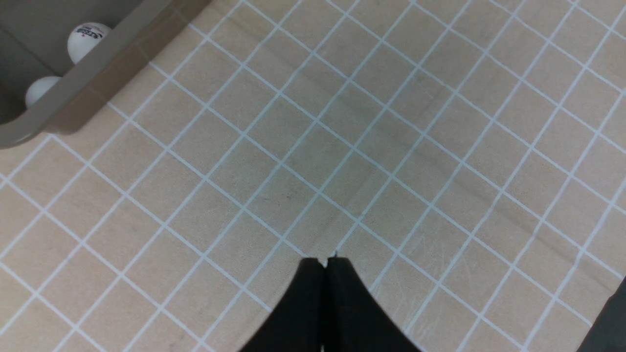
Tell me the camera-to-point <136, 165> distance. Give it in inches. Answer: 13.5
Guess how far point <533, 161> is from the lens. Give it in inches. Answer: 14.5
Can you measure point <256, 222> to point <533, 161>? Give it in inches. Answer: 9.2
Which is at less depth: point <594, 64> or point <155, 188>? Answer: point <155, 188>
